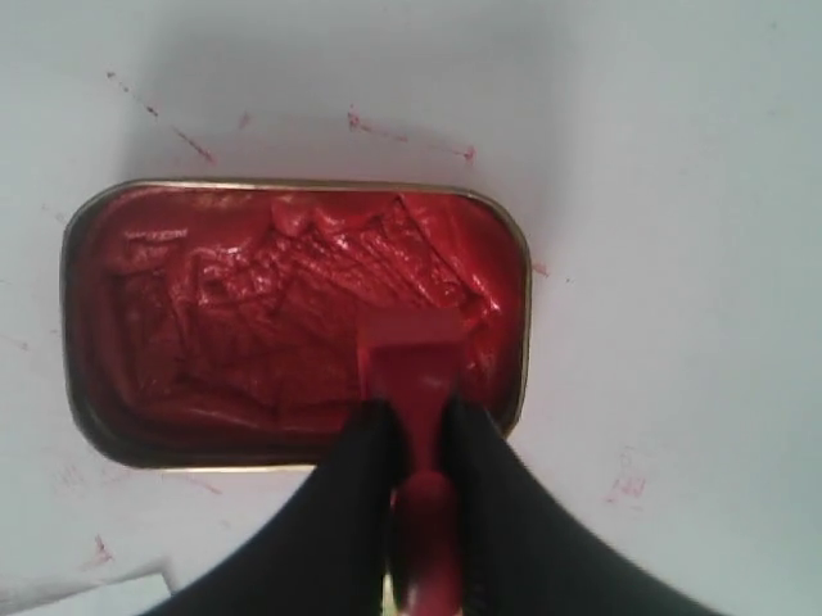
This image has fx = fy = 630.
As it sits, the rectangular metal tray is twenty-one millimetres tall.
